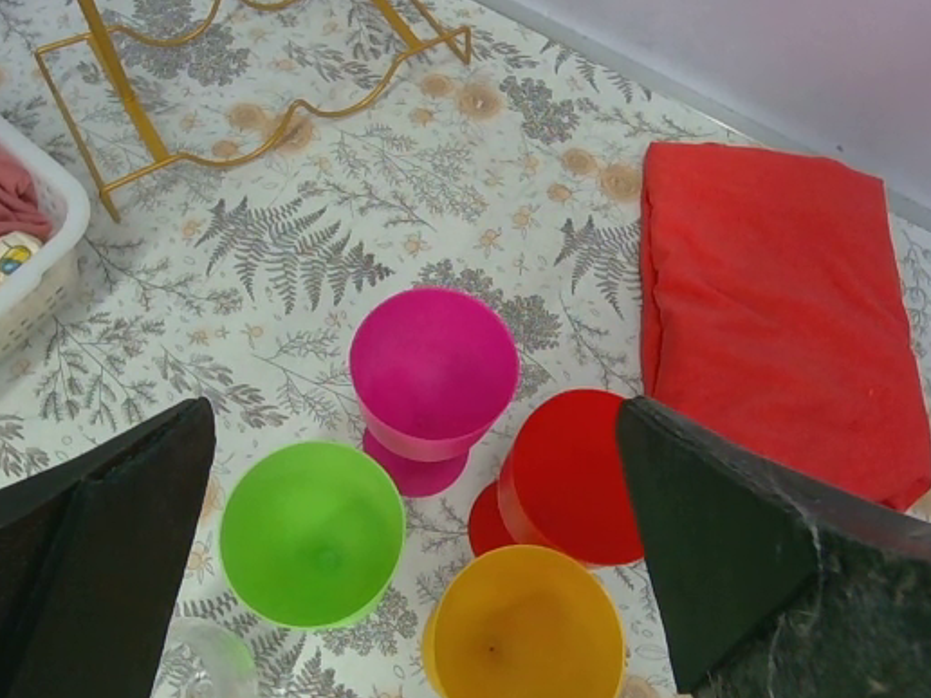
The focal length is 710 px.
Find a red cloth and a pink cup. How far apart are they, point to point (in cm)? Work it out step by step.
Red cloth: at (776, 330), depth ≈ 51.6 cm
Pink cup: at (432, 354), depth ≈ 41.3 cm
Offset in the image plane ≈ 25.5 cm
Depth offset = 51.6 − 41.3 = 10.3 cm
Total distance = √(offset in the image plane² + depth offset²) = √(25.5² + 10.3²) = 27.5 cm
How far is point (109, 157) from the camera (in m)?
0.589
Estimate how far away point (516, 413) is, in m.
0.516
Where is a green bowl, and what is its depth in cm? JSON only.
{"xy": [314, 520], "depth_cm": 38.3}
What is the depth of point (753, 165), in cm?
58.7
